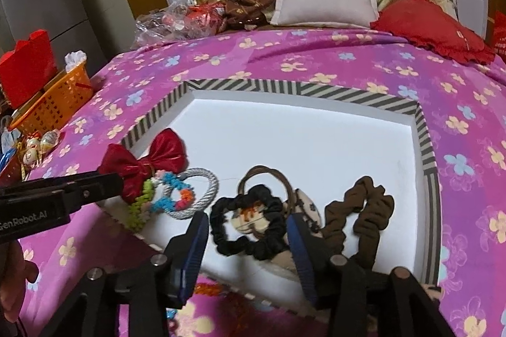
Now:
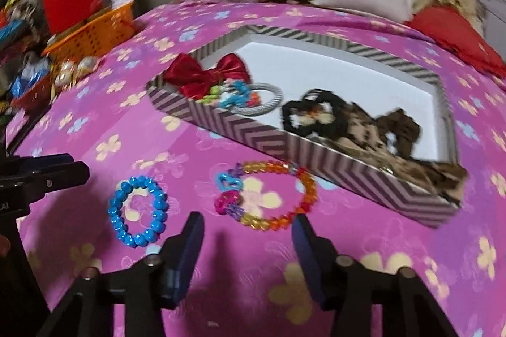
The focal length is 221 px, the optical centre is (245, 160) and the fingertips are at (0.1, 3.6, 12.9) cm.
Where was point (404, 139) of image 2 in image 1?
[366, 237]
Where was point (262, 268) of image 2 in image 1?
out of view
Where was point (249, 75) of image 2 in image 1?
[184, 157]
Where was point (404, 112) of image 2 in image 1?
[370, 181]
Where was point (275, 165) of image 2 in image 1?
[207, 288]
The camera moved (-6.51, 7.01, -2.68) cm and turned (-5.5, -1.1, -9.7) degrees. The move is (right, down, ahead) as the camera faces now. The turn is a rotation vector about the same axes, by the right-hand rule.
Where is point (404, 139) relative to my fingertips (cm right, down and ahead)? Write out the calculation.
Match in image 1: (366, 237)
Lens distortion: too large to triangulate
Depth by eye ~ 15.5 cm
Right of the camera ~ 13.8 cm
Down from the camera ~ -1.9 cm
From the fingertips = (right, down, depth) - fingertips = (13.8, -1.9, 15.5) - (0.1, 3.6, 12.9) = (13.7, -5.5, 2.6) cm
Between the fingers? no
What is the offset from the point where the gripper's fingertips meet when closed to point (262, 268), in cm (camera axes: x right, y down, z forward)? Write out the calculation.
Match in image 1: out of view, so can't triangulate
Depth by eye ~ 13.0 cm
Right of the camera ~ 1.1 cm
Down from the camera ~ 6.9 cm
From the fingertips = (right, down, depth) - fingertips = (1.1, 6.9, 13.0) - (0.1, 3.6, 12.9) = (1.0, 3.3, 0.1) cm
Between the fingers? no
